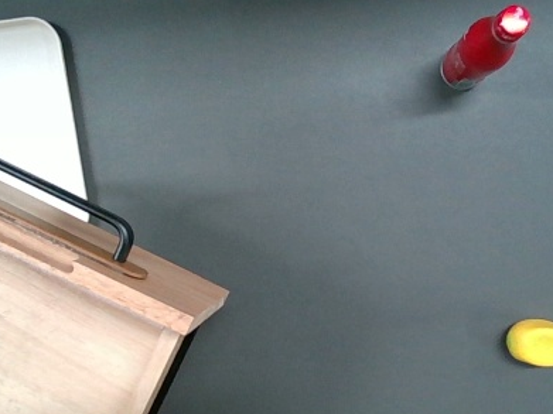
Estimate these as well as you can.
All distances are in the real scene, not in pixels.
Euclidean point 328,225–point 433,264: 0.140 meters.
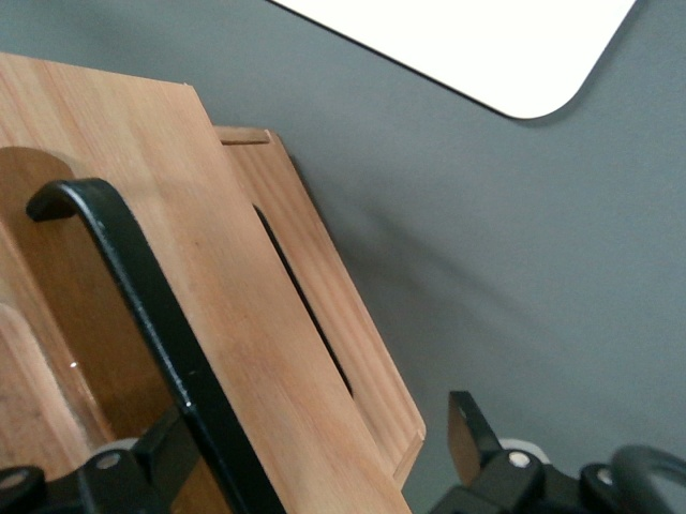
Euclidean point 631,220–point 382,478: 0.247 meters.
